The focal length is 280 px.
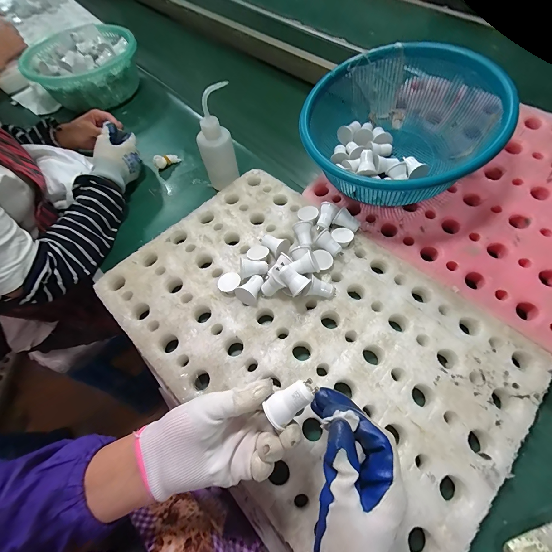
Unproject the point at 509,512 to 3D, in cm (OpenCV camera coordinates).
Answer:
(25.8, 26.2, 30.7)

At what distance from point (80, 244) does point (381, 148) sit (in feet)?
1.777

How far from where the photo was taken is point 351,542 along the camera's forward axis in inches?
8.13

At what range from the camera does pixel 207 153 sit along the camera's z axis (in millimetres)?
497

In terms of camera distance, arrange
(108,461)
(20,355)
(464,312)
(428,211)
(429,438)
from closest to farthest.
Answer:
1. (108,461)
2. (429,438)
3. (464,312)
4. (428,211)
5. (20,355)

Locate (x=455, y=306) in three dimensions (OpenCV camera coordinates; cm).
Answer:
(25.4, 4.3, 39.1)

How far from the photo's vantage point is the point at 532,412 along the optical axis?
0.321 meters

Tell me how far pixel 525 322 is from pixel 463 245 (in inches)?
5.10

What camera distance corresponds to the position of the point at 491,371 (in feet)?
1.129

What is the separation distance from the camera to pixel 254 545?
1.027 ft

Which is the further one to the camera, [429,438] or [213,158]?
[213,158]

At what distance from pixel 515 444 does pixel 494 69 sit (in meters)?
0.483

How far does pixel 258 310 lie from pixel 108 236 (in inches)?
12.85

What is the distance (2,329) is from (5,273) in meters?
0.217

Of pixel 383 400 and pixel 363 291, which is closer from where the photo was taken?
pixel 383 400

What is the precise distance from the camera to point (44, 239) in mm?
428

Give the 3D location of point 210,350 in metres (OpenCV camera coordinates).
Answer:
(-0.089, 0.102, 0.379)

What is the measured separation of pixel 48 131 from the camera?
1.919 feet

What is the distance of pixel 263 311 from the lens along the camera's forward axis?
407 millimetres

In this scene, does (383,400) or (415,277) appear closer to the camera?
(383,400)

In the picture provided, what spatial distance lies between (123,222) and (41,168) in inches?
7.42

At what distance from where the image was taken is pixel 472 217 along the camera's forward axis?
43.6cm

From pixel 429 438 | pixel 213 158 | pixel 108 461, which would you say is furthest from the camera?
pixel 213 158
